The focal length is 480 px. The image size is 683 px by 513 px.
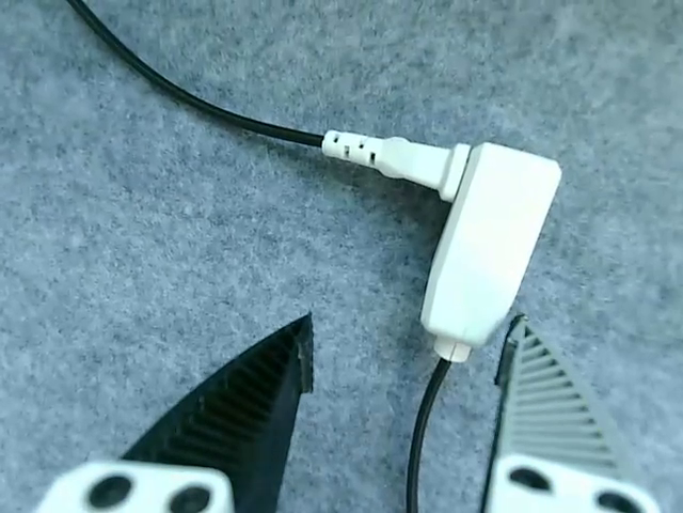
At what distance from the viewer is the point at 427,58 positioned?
0.438ft

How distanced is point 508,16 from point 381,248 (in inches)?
2.80

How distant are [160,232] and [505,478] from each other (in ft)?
0.402

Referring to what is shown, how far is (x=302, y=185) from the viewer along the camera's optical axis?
14.5 cm

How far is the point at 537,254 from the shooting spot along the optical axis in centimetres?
13.7

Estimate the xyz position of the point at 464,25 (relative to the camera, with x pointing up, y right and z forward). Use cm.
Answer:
(6.2, 3.3, 13.1)

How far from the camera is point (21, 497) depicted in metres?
0.179

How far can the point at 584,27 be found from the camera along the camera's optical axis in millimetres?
126

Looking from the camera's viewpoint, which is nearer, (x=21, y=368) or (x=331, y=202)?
(x=331, y=202)

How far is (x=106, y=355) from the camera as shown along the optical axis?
0.537 feet

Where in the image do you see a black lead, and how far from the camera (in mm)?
(181, 97), 145 mm

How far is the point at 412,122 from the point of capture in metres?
0.137

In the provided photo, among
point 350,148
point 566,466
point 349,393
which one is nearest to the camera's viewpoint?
point 566,466

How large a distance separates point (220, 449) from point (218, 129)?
96mm

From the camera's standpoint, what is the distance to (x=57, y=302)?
164mm

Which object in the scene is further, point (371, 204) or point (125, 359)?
point (125, 359)

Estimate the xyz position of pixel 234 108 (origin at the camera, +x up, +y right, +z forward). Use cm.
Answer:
(4.4, -3.2, 14.5)

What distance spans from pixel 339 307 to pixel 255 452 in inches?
2.63
